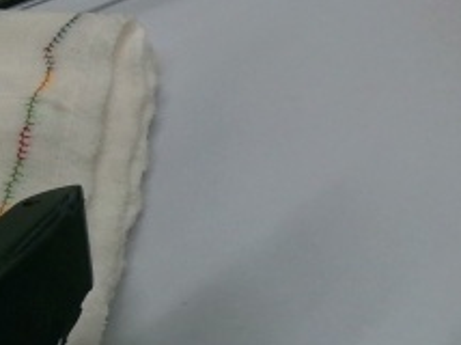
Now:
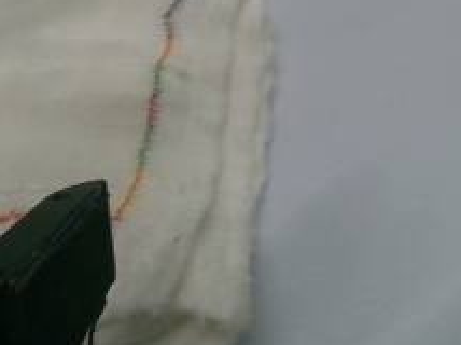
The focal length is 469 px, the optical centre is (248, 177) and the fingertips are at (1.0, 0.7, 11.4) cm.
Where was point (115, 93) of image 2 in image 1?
out of view
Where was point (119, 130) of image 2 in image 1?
out of view
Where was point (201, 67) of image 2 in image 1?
[78, 100]
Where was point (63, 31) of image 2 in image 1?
out of view
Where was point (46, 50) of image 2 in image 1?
out of view
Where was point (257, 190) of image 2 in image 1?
[130, 221]
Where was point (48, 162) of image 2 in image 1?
out of view
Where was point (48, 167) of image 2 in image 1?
out of view
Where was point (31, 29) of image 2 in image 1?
out of view
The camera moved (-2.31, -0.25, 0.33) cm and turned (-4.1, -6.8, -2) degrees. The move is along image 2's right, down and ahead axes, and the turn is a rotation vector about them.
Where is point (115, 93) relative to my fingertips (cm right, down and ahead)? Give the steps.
Match in image 1: out of view, so can't triangulate
Depth ≈ 16.2 cm
Right of the camera = (x - centre x) × depth / focal length = (115 - 248) × 16.2 / 469 = -4.6 cm
Down from the camera = (y - centre y) × depth / focal length = (93 - 177) × 16.2 / 469 = -2.9 cm
Offset = (right, down, depth) - fingertips = (-4.6, -2.9, 16.2) - (1.0, 0.7, 11.4) = (-5.6, -3.6, 4.8) cm
Between the fingers? no
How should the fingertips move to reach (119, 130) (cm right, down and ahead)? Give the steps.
Match in image 1: out of view, so can't triangulate
Depth ≈ 15.5 cm
Right of the camera = (x - centre x) × depth / focal length = (119 - 248) × 15.5 / 469 = -4.3 cm
Down from the camera = (y - centre y) × depth / focal length = (130 - 177) × 15.5 / 469 = -1.6 cm
Offset = (right, down, depth) - fingertips = (-4.3, -1.6, 15.5) - (1.0, 0.7, 11.4) = (-5.3, -2.3, 4.1) cm
Between the fingers? no
